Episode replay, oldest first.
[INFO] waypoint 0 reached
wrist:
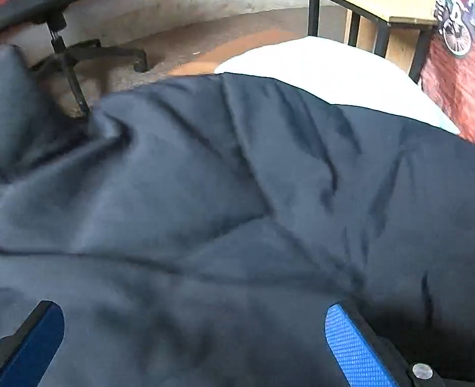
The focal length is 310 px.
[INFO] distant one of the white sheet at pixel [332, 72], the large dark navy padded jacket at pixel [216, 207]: The white sheet
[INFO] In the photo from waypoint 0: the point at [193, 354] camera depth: 90 mm
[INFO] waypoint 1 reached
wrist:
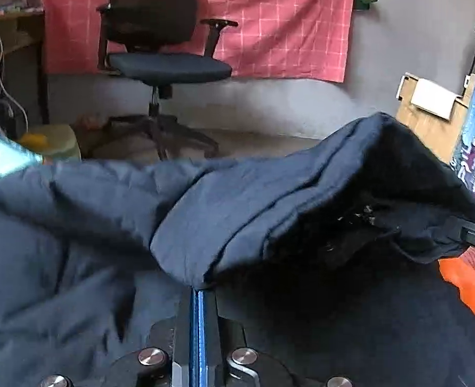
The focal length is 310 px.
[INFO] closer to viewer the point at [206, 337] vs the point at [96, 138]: The point at [206, 337]
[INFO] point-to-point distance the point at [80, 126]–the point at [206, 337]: 1774 mm
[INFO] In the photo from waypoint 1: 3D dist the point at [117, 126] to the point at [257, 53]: 898 mm
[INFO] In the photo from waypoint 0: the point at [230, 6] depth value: 1498 mm
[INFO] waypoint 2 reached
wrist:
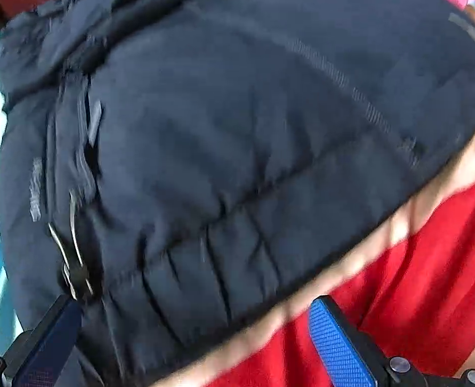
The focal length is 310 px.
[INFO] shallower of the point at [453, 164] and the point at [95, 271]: The point at [95, 271]
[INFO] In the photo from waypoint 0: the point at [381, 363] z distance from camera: 69 mm
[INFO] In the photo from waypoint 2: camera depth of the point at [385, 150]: 120 mm
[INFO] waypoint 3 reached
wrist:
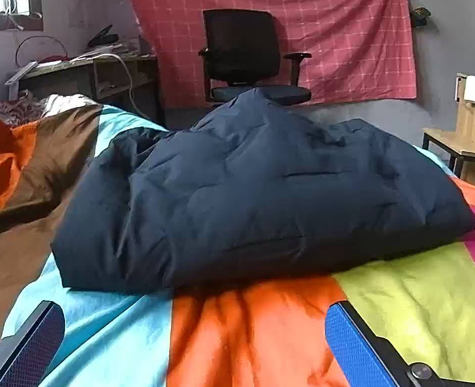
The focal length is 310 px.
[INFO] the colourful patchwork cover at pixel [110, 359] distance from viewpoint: 221 mm
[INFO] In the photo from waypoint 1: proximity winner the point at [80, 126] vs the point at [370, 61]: The point at [80, 126]
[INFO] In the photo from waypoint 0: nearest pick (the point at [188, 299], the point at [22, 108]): The point at [188, 299]
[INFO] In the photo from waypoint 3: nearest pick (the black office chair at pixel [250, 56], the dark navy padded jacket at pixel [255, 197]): The dark navy padded jacket
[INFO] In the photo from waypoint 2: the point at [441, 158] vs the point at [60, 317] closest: The point at [60, 317]
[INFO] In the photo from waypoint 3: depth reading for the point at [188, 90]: 1873 mm
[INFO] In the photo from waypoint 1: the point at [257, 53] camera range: 1682 mm
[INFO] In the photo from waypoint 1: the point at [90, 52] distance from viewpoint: 1305 mm
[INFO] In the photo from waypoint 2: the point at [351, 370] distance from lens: 73 mm
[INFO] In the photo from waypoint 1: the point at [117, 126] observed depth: 1535 mm
